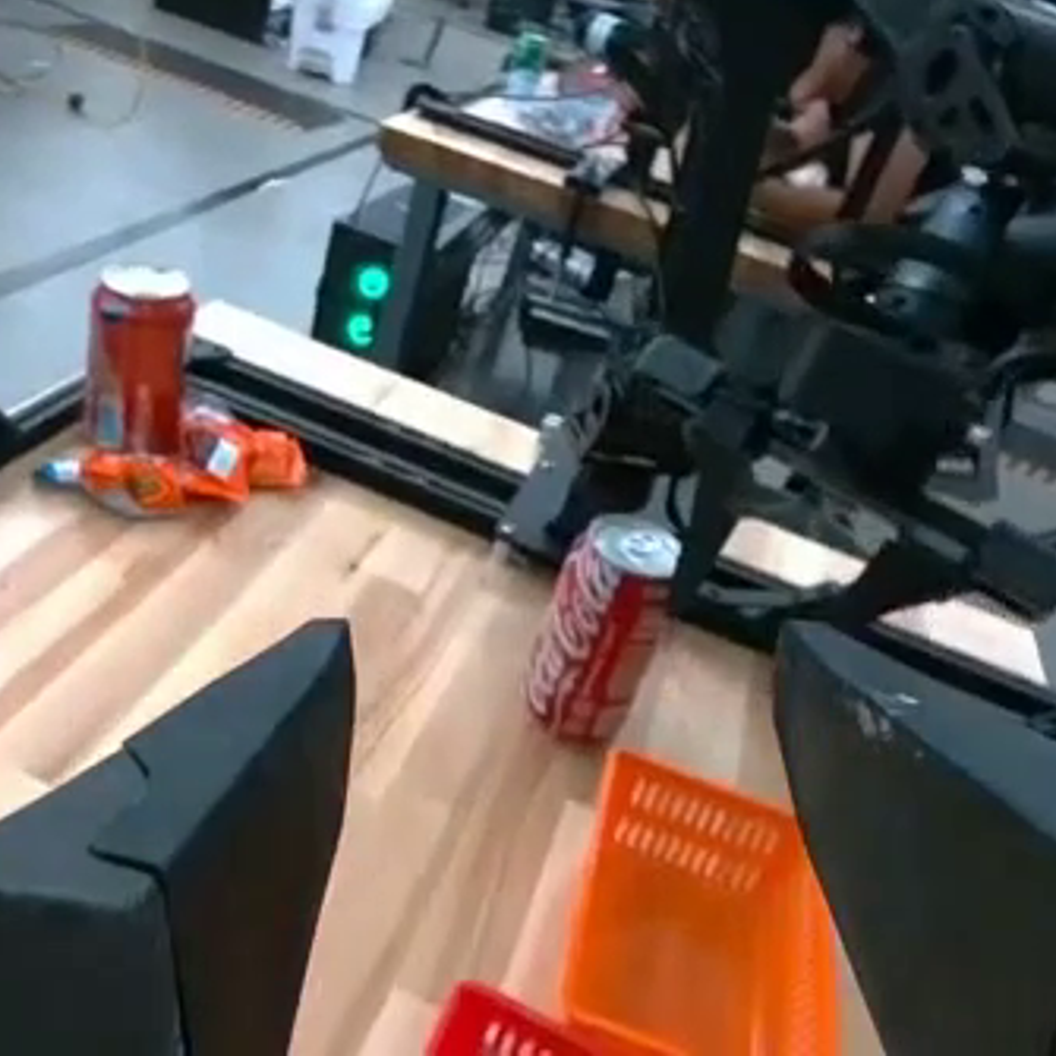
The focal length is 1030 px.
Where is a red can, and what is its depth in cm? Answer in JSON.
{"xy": [613, 587], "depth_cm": 53.4}
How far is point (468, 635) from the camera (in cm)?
64.6
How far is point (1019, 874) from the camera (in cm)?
6.7
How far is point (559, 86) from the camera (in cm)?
203.9
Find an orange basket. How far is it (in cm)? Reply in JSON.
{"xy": [704, 966], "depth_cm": 48.5}
